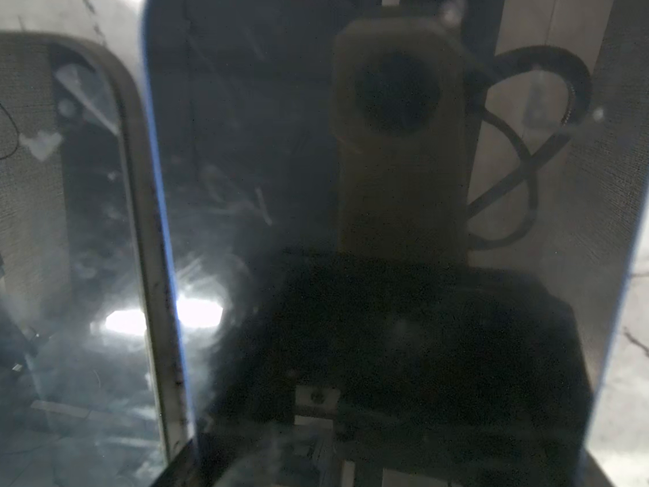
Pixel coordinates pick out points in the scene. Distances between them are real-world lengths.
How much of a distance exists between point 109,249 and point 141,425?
4.2cm

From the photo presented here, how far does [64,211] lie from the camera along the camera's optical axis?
0.082 m

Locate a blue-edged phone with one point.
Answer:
(380, 136)

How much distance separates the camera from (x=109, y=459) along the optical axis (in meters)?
0.102

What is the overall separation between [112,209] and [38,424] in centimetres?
5.9

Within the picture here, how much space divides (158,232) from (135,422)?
0.153 feet

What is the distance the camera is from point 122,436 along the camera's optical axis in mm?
99

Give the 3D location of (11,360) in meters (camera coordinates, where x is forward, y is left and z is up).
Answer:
(0.096, 0.072, -0.025)

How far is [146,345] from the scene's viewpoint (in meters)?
0.090

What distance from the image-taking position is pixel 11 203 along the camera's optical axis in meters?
0.083

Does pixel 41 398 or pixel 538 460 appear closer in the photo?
pixel 538 460

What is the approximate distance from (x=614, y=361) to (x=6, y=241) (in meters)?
0.137

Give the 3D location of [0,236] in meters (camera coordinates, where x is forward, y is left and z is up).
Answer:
(0.086, 0.068, 0.002)

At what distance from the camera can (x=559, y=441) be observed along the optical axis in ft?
0.224

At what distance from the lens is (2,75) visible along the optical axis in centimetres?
7.5

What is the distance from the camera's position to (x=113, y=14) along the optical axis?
78mm
